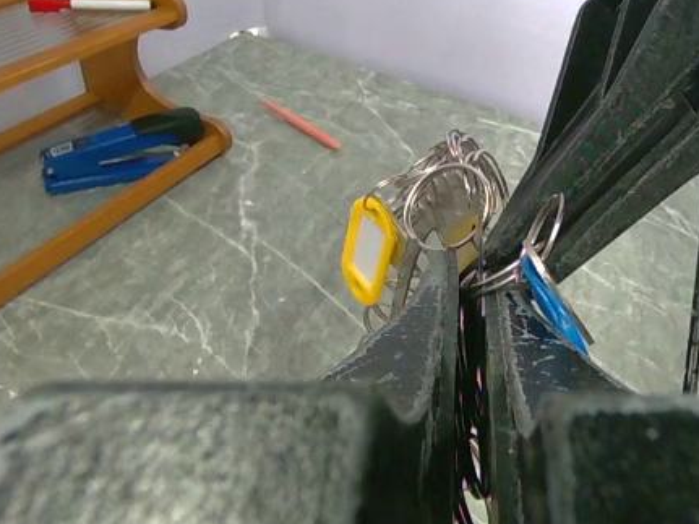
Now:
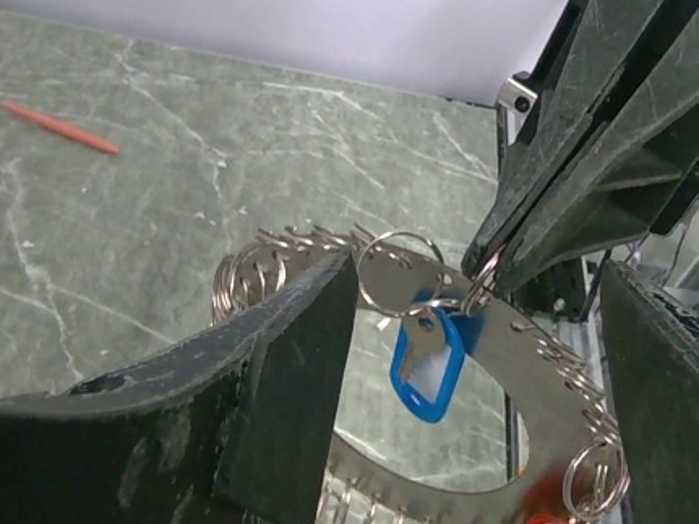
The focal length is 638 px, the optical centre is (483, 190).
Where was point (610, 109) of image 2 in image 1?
moved
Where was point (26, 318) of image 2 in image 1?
[230, 257]
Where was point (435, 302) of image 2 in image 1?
moved
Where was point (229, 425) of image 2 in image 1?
on the gripper
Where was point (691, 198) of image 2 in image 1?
moved
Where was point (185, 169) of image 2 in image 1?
[391, 172]
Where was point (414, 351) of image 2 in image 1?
moved
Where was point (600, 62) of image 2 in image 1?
moved
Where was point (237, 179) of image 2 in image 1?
hidden
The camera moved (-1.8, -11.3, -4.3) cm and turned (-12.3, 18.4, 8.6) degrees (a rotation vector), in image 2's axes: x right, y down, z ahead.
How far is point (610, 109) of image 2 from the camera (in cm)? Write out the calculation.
Match in image 1: it moved, so can't triangulate
Depth by eye: about 16.5 cm
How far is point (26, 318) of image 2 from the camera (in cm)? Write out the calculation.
Match in image 1: (230, 257)
Lens distortion: small
Without the rotation = (230, 257) rotated by (12.3, -18.4, -8.6) degrees = (-44, 181)
Parallax in y = 181 - 318 = -137 px
Pixels from centre = 181 - 190 = -9 px
Depth = (focal length * move down - pixels from centre * move ahead) / parallax = (638 * (-11.3) - (-9) * (-4.3)) / (-137) = (-7209.4 - 38.7) / (-137) = -7248.1 / (-137) = 52.9 cm
